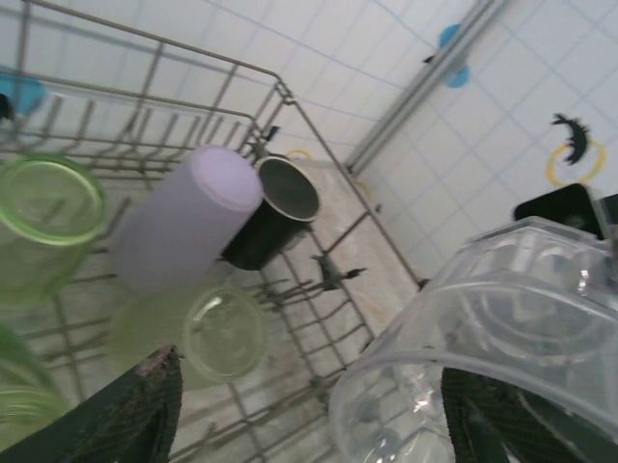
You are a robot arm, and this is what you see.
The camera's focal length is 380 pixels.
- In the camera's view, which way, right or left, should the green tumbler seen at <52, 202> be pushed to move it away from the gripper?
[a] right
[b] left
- [b] left
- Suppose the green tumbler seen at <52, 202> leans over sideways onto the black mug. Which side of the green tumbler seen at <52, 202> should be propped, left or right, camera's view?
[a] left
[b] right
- [b] right
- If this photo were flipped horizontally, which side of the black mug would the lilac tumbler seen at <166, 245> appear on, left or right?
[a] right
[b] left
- [a] right
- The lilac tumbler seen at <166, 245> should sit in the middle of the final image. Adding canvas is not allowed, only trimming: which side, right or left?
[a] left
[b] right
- [b] right
